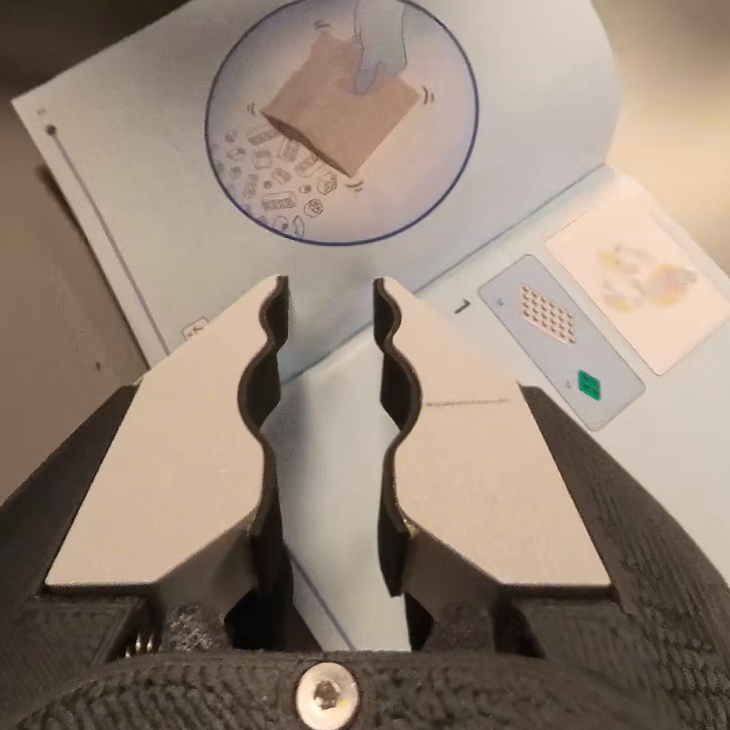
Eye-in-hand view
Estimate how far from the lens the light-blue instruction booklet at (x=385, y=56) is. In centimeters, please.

Its depth is about 17.3cm.

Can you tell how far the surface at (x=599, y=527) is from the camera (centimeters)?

Estimated at 7.4cm.

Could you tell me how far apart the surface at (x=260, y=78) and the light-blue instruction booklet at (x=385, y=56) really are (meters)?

Straight line: 0.043m.

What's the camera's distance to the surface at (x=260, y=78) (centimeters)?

Looks like 17.4cm.

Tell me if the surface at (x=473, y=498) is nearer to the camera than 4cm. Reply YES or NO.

NO

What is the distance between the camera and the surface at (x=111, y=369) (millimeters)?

156mm or so.

